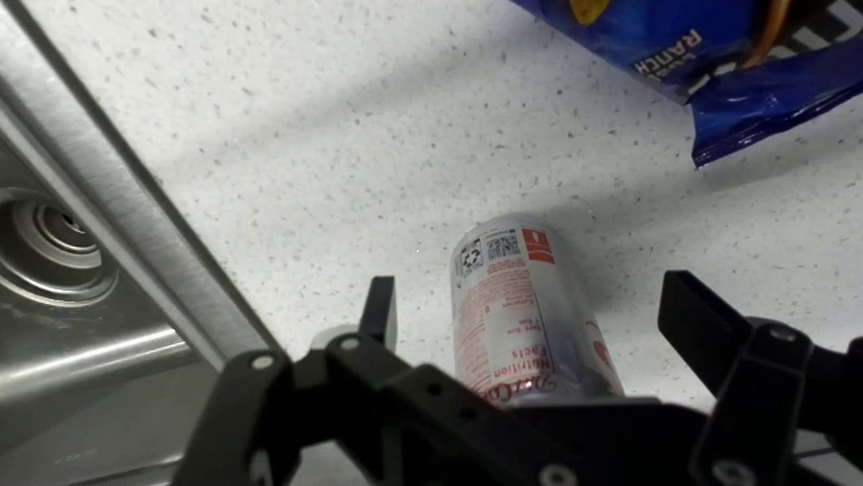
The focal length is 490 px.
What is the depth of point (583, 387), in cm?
14.8
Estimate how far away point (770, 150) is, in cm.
21.0
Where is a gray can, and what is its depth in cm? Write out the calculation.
Location: (503, 304)
Endpoints: (452, 314), (590, 306)
Span in pixels = √((590 - 452)² + (314 - 306)²) = 138 px
True span ≈ 5.3 cm
Depth = focal length · true span / span in pixels = 490 · 5.3 / 138 = 18.8 cm
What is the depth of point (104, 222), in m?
0.226
